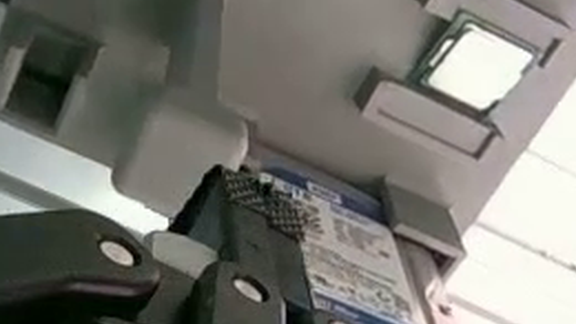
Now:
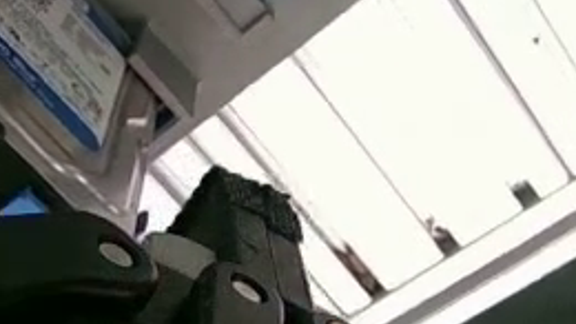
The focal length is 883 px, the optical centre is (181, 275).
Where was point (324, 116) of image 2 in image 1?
[573, 187]
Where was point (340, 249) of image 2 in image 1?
out of view
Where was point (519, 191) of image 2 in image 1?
out of view
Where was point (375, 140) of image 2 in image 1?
out of view
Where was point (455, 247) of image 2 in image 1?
out of view
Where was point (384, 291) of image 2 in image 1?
out of view
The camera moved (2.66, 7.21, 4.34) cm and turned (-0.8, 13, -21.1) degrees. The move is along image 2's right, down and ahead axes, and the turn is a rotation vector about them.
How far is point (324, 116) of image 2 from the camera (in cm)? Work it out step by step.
In image 1: (573, 187)
Lens distortion: small
Corrected for the turn = (573, 187) rotated by (0.8, -13, 21.1) degrees = (363, 283)
Shift in y = 283 - 116 = 167 px
Pixels from centre = 283 - 275 = 8 px
Depth = (focal length × move down - pixels from centre × move ahead) / shift = (883 × 7.21 - 8 × 4.34) / 167 = (6366.43 - 34.72) / 167 = 6331.71 / 167 = 37.9 cm
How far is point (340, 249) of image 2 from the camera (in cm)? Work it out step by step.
In image 1: out of view, so can't triangulate
Estimated depth ≈ 41.0 cm
